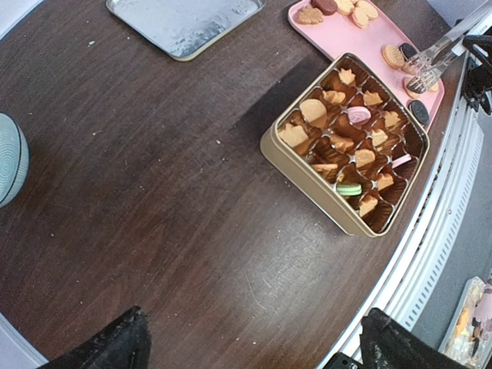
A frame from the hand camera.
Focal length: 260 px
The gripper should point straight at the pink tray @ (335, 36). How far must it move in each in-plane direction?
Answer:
Move 13.1cm to the right and 17.2cm up to align with the pink tray.
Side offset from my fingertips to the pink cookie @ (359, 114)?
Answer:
About 13.1cm to the right, I think.
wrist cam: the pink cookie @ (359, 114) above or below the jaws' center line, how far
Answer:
Go 5.2cm up.
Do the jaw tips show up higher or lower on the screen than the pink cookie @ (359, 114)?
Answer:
In the photo, the jaw tips appear lower than the pink cookie @ (359, 114).
